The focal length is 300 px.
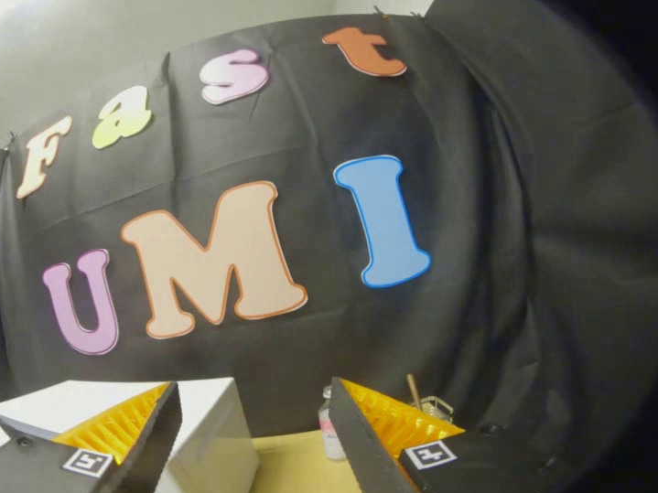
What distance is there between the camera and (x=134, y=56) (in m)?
0.681

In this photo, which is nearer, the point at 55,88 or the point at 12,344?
the point at 12,344

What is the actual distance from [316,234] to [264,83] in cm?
48.1

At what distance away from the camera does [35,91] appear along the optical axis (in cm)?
63.9

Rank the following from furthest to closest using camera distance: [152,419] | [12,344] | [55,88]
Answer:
[55,88] > [12,344] > [152,419]

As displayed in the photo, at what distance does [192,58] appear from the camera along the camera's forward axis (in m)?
0.675

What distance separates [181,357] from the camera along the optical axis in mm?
546

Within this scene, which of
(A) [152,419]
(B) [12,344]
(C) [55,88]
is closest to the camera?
(A) [152,419]

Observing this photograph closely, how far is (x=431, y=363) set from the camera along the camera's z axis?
1.922 ft

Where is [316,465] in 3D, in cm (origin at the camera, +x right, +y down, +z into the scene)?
(1.3, 45.6, 40.6)

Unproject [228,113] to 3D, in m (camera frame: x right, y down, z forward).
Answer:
(-0.227, -0.383, 0.637)

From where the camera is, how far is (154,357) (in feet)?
1.770

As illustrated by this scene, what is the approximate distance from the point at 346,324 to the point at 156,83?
3.038ft

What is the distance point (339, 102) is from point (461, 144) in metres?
0.323

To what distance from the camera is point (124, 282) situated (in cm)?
55.9

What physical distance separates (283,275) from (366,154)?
1.168ft

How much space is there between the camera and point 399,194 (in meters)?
0.625

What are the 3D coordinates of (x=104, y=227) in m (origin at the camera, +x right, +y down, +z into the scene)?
(-0.549, -0.065, 0.576)

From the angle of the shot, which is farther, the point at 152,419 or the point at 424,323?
the point at 424,323

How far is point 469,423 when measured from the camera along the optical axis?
1.896 ft

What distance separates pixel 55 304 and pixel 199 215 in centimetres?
54.0

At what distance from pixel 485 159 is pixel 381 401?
736mm
